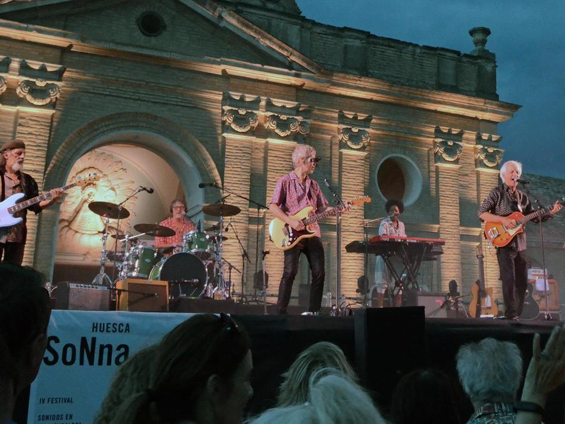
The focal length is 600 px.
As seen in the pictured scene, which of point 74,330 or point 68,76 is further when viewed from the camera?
point 68,76

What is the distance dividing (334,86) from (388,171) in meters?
3.87

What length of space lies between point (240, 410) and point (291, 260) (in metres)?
5.61

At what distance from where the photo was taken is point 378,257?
17098 mm

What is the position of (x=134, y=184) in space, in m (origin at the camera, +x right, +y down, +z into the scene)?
(-5.05, -0.92, 20.58)

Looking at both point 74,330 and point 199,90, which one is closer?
point 74,330

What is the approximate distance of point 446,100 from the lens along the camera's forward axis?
19.6 m

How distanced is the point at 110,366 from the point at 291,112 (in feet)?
43.8

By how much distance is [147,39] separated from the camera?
16.7m

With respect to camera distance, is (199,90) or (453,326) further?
(199,90)

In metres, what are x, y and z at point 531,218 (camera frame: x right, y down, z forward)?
(3.57, 0.10, 8.62)

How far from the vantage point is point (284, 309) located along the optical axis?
8.03 meters

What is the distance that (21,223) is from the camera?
8022 millimetres

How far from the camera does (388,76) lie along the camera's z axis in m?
19.5

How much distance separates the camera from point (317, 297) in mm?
7940

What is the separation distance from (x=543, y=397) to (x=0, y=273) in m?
2.31

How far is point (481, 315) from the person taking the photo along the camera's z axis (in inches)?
663

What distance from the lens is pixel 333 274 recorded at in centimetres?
1699

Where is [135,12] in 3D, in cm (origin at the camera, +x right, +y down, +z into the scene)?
(-411, -557, 1681)

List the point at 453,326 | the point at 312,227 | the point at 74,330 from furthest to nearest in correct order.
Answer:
1. the point at 312,227
2. the point at 453,326
3. the point at 74,330

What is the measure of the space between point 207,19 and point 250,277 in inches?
293

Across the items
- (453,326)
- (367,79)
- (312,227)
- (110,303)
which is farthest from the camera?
(367,79)

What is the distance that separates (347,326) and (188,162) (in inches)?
452
